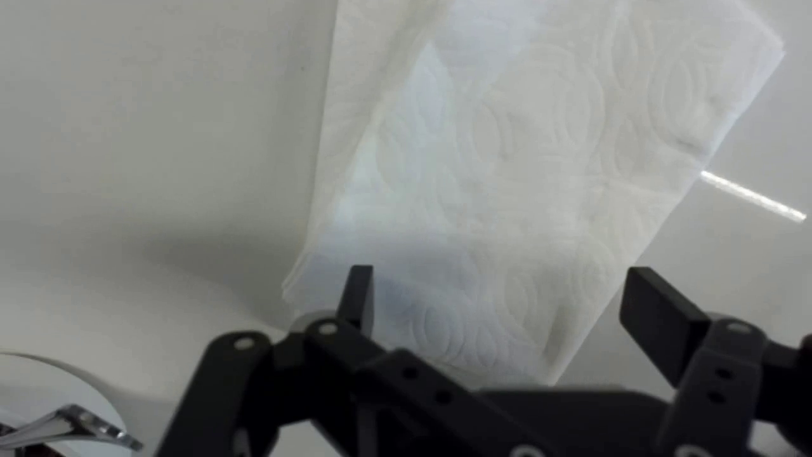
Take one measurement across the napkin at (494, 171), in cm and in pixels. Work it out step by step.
Actual size ≈ 15.6 cm
Edges: (321, 137), (674, 207)
Size in pixels = sqrt((674 - 321)^2 + (207 - 137)^2) = 360 px
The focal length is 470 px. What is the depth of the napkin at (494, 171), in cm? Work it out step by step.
Depth = focal length * actual size / size in pixels = 470 * 15.6 / 360 = 20.4 cm
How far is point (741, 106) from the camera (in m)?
0.191
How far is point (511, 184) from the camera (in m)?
0.199
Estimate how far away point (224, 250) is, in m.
0.214
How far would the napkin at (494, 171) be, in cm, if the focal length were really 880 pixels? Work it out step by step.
Depth = focal length * actual size / size in pixels = 880 * 15.6 / 360 = 38.1 cm
